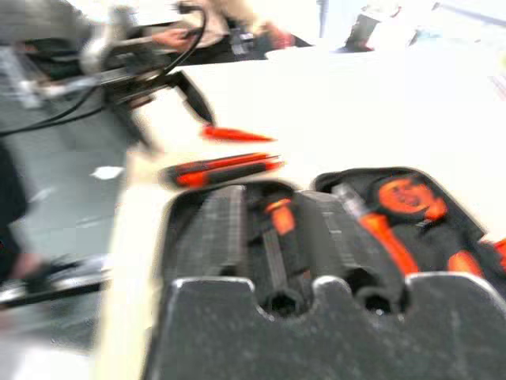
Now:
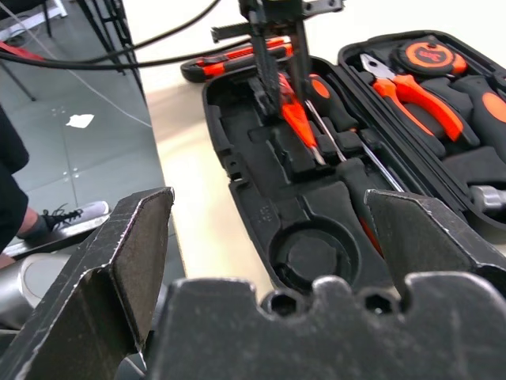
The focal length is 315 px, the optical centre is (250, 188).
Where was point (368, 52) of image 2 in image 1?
[343, 183]
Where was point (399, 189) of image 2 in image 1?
hidden
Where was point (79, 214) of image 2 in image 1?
[74, 267]
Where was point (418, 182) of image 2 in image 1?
hidden
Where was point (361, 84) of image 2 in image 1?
hidden
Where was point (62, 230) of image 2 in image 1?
[57, 281]
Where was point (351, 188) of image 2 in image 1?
hidden
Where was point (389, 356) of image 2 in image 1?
on the gripper
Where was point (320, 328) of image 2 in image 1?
on the gripper
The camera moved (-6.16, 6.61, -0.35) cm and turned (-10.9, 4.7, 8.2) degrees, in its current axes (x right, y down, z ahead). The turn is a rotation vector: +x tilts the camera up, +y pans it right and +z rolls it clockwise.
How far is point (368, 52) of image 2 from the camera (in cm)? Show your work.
Match in image 1: (343, 183)
Lens distortion: small
With the camera's turn undone = (343, 183) rotated by (10.9, -4.7, -8.2) degrees = (312, 111)
Parallax in y = 111 - 52 = 59 px
Pixels from centre = 111 - 188 = -77 px
Depth = (focal length * move down - pixels from centre * move ahead) / parallax = (315 * 6.61 - (-77) * (-0.35)) / 59 = (2082.15 - 26.95) / 59 = 2055.2 / 59 = 34.8 cm
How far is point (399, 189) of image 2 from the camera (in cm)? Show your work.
Match in image 1: hidden, so can't triangulate
Depth by eye ≈ 23.9 cm
